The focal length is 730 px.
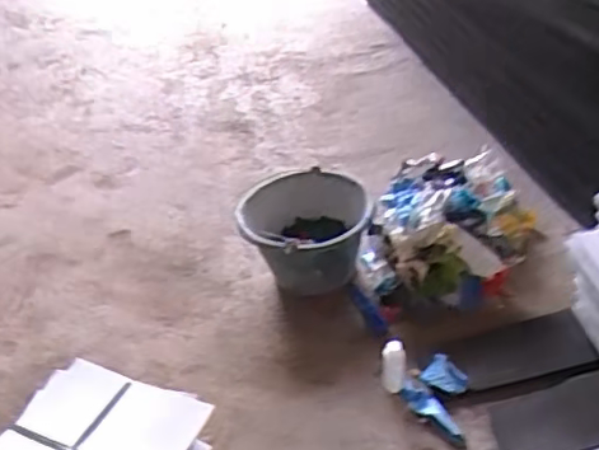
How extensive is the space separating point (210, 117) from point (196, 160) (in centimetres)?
20.6

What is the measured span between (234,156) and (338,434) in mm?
880

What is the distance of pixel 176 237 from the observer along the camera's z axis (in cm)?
158.9

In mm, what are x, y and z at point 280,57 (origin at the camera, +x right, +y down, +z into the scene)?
(-57, -478, 2187)

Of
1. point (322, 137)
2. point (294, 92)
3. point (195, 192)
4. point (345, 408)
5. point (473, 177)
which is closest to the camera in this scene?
point (345, 408)

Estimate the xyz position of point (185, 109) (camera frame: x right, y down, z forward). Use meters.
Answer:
(-0.312, -0.308, 2.032)

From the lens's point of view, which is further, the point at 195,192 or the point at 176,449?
the point at 195,192

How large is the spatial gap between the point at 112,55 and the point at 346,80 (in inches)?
28.82

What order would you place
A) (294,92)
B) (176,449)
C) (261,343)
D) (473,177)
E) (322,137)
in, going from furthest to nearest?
(294,92) → (322,137) → (473,177) → (261,343) → (176,449)

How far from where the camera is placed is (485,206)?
131.7cm

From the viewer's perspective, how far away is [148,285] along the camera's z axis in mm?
1480

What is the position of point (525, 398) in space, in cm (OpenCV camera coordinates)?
(36.2, 27.8, 115.3)

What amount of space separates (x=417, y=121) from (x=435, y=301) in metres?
0.74

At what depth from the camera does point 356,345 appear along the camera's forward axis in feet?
4.22

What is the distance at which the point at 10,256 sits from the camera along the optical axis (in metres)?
1.59

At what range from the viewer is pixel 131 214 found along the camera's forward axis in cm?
168.2

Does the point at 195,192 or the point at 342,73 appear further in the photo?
the point at 342,73

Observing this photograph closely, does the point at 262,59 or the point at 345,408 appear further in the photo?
the point at 262,59

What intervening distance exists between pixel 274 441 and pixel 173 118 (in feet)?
3.67

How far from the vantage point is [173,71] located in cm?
216.4

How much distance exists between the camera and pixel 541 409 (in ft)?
3.71

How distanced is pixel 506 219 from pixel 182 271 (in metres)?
0.65

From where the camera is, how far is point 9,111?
2106mm
